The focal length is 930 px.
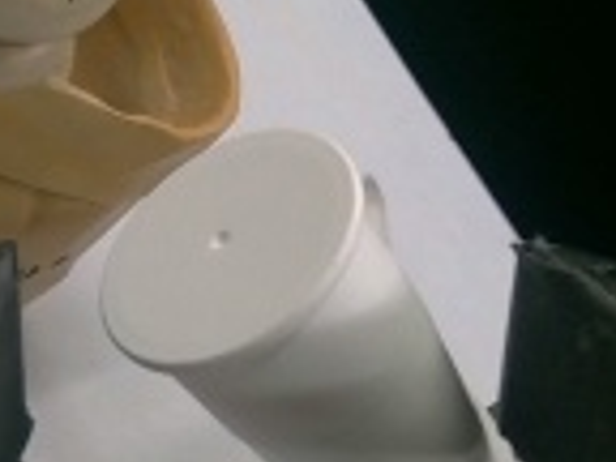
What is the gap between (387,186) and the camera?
0.430 m

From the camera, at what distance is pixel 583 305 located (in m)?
0.093

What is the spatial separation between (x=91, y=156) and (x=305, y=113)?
0.882ft

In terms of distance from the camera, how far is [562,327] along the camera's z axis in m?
0.097

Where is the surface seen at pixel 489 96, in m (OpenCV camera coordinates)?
(0.215, -0.161, 1.185)

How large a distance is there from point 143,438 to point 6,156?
0.340 feet

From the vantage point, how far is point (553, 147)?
1166 millimetres

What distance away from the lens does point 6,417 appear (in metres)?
0.090

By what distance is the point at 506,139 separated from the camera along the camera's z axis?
1185 millimetres

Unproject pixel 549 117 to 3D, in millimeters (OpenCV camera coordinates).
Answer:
(279, -132, 1162)

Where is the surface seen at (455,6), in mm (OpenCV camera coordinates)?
(173, -271, 1185)

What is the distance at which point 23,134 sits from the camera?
0.423 ft

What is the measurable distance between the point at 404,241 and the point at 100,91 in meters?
0.240

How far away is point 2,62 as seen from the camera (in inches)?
4.63

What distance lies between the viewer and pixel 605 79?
1131 mm
